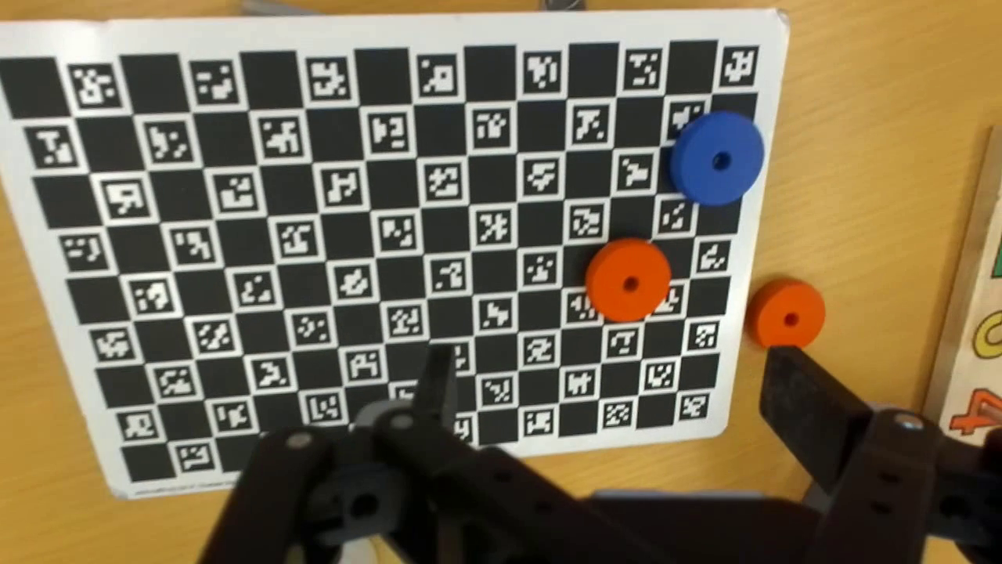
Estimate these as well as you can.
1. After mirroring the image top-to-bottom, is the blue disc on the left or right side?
right
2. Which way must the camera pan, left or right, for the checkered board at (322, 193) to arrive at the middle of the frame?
left
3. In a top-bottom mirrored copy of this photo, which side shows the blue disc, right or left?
right
